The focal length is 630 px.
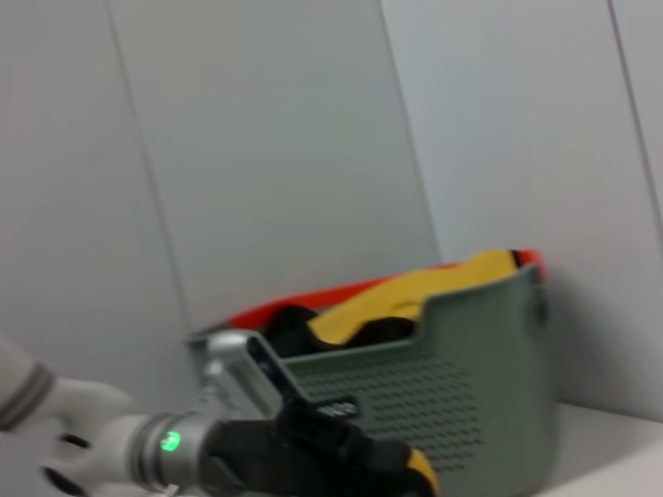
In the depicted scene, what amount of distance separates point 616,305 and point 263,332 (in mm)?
412

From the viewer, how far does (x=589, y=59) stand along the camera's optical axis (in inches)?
24.46

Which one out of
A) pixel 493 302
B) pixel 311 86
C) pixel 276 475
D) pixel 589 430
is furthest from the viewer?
pixel 311 86

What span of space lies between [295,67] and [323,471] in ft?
2.094

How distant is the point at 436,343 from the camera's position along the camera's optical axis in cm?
53.8

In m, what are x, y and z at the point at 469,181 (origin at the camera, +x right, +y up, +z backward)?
(0.176, 0.093, -0.844)

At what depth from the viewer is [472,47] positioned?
0.780m

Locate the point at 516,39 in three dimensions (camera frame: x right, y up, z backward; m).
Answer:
(0.199, 0.236, -0.709)

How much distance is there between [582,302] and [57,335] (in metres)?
0.604

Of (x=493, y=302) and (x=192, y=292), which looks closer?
(x=493, y=302)

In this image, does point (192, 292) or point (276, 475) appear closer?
point (276, 475)

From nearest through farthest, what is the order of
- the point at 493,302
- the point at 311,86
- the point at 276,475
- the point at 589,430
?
the point at 276,475 < the point at 493,302 < the point at 589,430 < the point at 311,86

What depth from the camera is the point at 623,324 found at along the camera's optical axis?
2.164 ft

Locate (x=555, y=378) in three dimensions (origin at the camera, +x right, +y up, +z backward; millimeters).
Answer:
(266, -157, -773)

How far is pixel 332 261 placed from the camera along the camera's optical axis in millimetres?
888

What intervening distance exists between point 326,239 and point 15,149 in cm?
40.2

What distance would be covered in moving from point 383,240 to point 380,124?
0.172 m

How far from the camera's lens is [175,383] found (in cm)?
79.2

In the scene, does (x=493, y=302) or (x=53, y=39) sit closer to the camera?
(x=493, y=302)

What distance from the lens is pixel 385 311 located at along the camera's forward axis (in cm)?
69.4

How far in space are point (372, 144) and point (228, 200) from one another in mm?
232

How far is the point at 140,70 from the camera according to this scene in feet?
2.609

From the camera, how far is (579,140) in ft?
2.148
